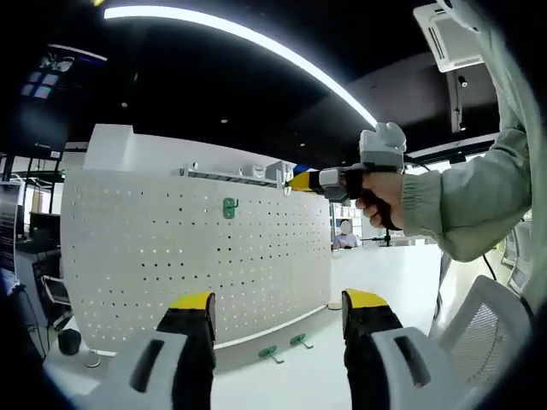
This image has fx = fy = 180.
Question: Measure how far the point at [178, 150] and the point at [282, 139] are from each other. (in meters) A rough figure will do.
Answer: Roughly 1.93 m.

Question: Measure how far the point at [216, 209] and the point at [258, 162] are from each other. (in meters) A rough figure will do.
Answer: Roughly 3.27 m.

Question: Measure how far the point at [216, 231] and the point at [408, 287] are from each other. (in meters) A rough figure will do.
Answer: Roughly 0.72 m.

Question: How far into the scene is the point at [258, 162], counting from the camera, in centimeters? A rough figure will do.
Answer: 348 cm, roughly.

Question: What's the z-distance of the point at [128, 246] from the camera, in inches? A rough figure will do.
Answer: The depth is 9 in.

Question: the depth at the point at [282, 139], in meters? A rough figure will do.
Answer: That's 3.31 m.

